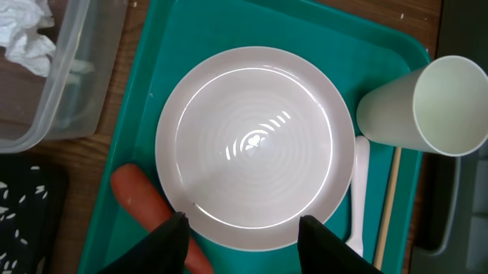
Query: For the carrot to be kept by the crop, which half of the frame should be trimmed off, left or right?
Result: right
Query: If the carrot were pushed a little toward the left edge of the frame, would it get farther from the centre?
Result: yes
